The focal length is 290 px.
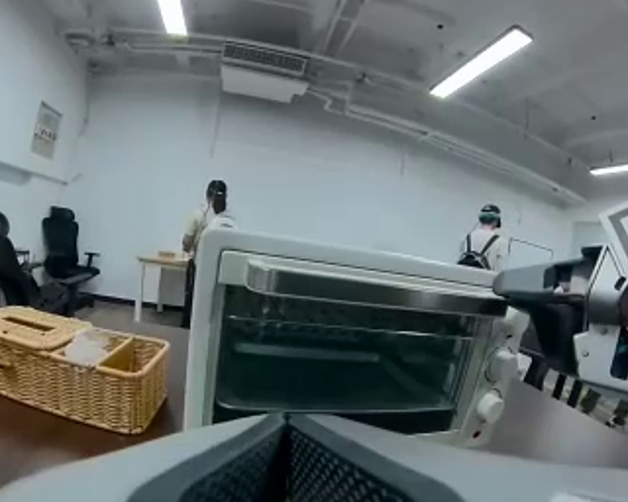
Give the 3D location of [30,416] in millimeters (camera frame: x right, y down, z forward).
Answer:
(-358, 208, 244)

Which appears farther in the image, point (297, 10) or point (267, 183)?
point (267, 183)

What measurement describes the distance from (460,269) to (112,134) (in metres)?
4.192

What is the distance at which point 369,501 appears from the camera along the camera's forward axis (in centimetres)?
6.3

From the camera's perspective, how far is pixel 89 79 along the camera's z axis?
2.931 m

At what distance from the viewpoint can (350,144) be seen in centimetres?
388.8

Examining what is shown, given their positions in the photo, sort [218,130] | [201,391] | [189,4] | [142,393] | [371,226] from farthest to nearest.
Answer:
[371,226] > [218,130] > [189,4] > [142,393] > [201,391]

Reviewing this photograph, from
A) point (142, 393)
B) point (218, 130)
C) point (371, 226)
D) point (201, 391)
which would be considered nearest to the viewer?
point (201, 391)

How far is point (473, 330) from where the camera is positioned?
351 mm

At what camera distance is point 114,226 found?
3.192 metres

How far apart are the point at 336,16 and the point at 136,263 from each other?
352.5cm

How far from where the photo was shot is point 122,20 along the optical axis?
93.18 inches

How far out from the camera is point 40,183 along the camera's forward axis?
8.063ft

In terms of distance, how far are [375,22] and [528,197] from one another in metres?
3.784

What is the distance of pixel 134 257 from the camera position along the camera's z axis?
3258 millimetres

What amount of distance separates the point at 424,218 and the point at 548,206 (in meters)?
2.746

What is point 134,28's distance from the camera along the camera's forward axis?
2.376m

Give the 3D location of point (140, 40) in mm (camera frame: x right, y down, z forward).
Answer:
(-1840, -2386, 2596)

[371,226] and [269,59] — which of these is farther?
[371,226]

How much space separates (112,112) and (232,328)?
4224mm

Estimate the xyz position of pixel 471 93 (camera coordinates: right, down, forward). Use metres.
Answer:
(2.174, -2.162, 3.647)

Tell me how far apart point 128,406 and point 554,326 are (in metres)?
0.468
